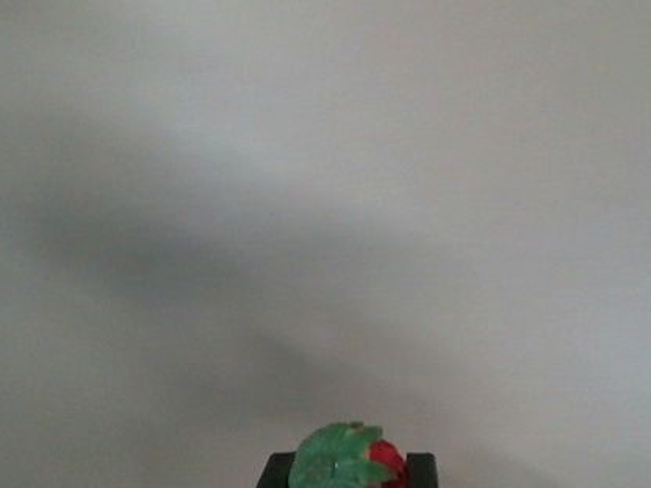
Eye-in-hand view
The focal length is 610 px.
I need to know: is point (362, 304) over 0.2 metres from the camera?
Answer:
Yes.
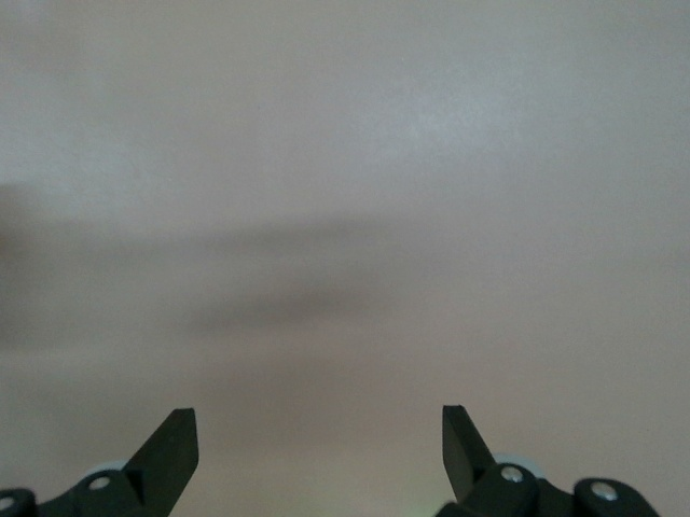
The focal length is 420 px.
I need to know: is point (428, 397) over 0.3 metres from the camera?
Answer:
Yes.
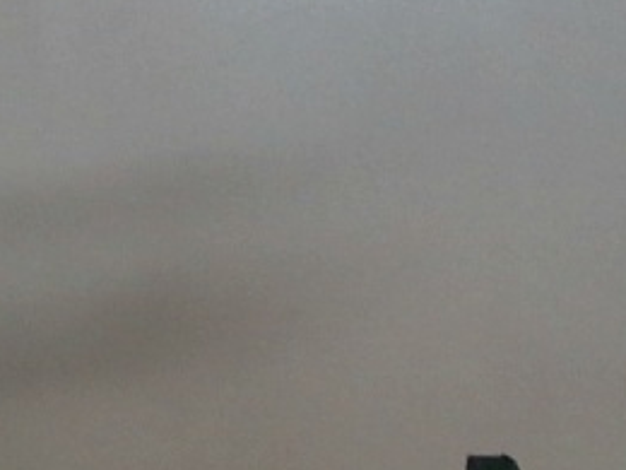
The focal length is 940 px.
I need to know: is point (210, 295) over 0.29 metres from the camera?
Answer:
Yes.
